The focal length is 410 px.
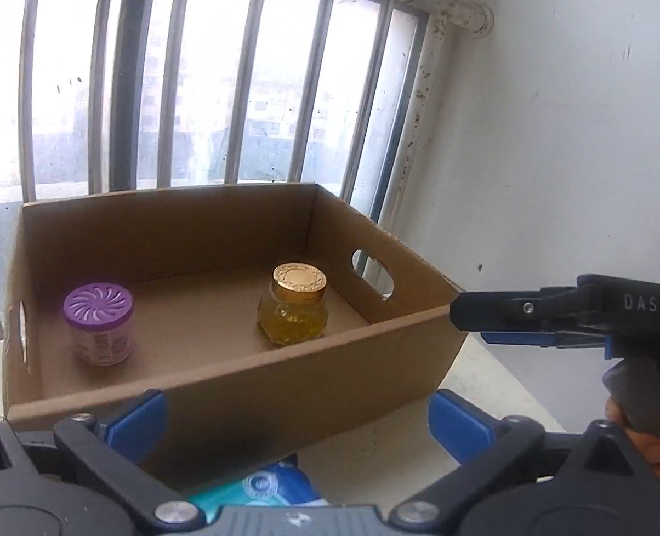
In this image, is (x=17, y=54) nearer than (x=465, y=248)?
Yes

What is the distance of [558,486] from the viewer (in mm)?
62

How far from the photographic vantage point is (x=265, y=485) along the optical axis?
29.4 cm

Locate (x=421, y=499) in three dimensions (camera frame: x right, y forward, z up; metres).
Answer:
(0.017, 0.065, -0.040)

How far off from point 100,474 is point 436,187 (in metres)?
1.045

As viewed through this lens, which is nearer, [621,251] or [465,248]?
[621,251]

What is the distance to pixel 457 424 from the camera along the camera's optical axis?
0.385 feet

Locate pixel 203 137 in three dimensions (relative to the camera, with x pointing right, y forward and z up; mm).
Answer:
(-257, 813, 275)

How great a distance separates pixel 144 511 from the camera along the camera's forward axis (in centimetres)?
5.7

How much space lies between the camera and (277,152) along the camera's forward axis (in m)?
0.881

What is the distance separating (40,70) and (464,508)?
89.3 cm

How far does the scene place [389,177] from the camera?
1050mm

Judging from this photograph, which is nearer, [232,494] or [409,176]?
[232,494]

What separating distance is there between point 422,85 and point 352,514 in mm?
1003

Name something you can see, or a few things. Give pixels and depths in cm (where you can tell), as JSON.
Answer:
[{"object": "teal packet", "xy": [262, 489], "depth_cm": 29.1}, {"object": "open cardboard box", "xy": [240, 379]}, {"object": "white wall", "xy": [596, 116]}, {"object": "gold-lidded yellow jar", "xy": [295, 303], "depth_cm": 47.1}, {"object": "purple-lidded jar", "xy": [98, 325]}]

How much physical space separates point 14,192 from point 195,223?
475mm

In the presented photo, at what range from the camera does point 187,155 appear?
2.662ft

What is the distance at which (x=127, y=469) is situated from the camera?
7.0 centimetres
